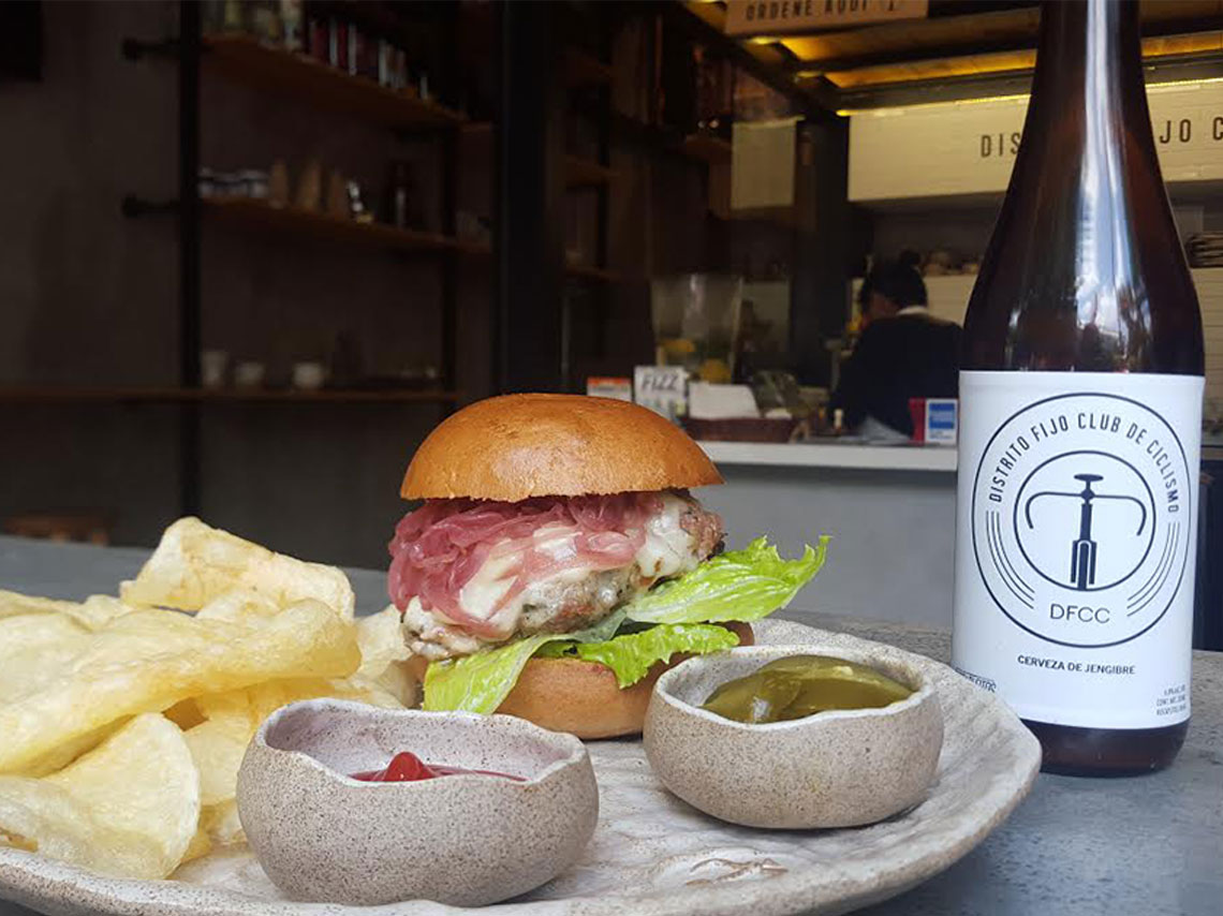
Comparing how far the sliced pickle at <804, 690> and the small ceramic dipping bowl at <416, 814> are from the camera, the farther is the sliced pickle.
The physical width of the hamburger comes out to 3.7 inches.
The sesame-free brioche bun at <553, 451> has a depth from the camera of 21.0 inches.
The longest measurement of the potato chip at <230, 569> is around 2.3 inches.
